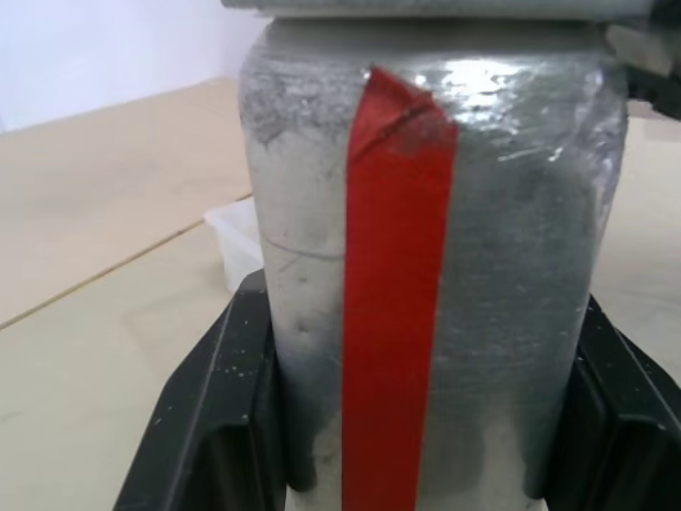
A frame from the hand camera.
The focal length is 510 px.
Where along the depth axis is the point at (352, 440), counting from the camera?
Answer: Approximately 6.2cm.
Which of these is closer to the viewer: the point at (599, 452) or the point at (110, 263)?
Answer: The point at (599, 452).
What's the z-distance of the point at (512, 471) from the camera?
Answer: Approximately 6.7cm.
Is the separation between the point at (628, 389) and the camera under 10cm? (yes/no)
Answer: Yes.
Does the gap between the lens and the point at (338, 369) exceed 12cm? (yes/no)
Answer: No.
